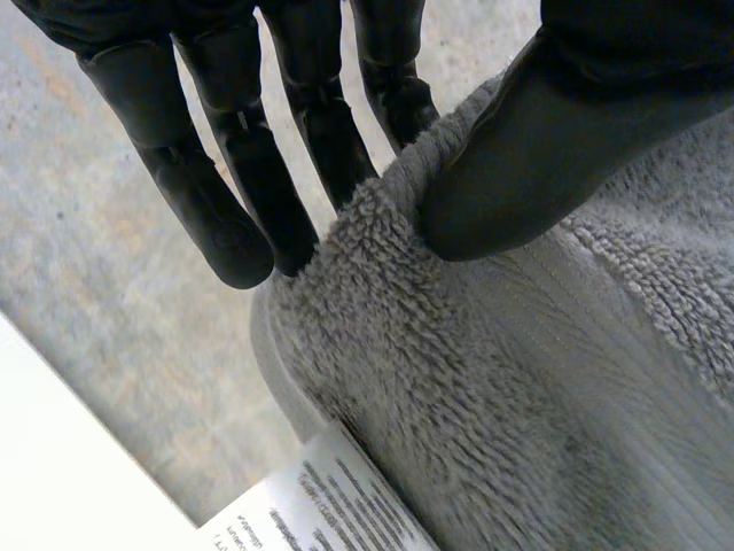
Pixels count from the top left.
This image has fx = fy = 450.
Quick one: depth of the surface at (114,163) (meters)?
0.565 m.
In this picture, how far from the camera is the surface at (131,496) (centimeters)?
53.6 cm.
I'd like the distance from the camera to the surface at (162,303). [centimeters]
58.9 cm.
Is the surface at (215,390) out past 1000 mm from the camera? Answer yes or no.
No.
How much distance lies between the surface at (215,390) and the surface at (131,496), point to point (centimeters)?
15.3 cm.
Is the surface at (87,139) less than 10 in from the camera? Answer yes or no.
No.
